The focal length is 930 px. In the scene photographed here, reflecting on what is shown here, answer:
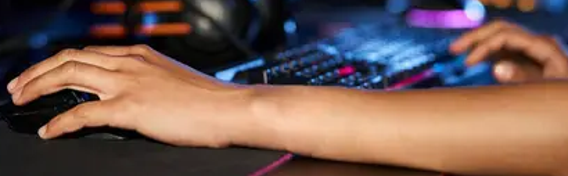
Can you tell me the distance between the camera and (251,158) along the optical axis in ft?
1.84

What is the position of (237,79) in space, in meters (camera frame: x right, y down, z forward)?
(-0.04, -0.01, 0.80)

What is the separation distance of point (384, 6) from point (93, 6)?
609 millimetres

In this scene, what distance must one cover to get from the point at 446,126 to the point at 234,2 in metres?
0.60

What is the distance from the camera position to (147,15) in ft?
3.75

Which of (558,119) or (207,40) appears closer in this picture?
(558,119)

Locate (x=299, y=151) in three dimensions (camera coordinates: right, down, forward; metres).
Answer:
(0.01, 0.04, 0.57)

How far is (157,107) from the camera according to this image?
23.4 inches

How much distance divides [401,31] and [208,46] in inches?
12.1

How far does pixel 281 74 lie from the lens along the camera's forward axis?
31.2 inches

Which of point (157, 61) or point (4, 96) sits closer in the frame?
point (157, 61)

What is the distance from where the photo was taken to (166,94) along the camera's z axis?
0.60 meters

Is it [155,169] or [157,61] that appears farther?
[157,61]

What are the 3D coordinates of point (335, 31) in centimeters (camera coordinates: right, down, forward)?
(7, -8, 132)

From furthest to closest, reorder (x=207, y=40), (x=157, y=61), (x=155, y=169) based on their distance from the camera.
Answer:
1. (x=207, y=40)
2. (x=157, y=61)
3. (x=155, y=169)

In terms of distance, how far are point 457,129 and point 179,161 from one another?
0.55 ft

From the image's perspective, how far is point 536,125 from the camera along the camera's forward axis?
1.85ft

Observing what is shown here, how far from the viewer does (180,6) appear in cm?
111

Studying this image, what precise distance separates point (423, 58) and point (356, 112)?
416 millimetres

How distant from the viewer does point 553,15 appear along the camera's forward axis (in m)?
1.50

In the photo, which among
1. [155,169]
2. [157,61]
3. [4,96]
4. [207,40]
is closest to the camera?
[155,169]

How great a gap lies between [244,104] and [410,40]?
0.59 m

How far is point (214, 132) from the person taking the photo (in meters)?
0.58
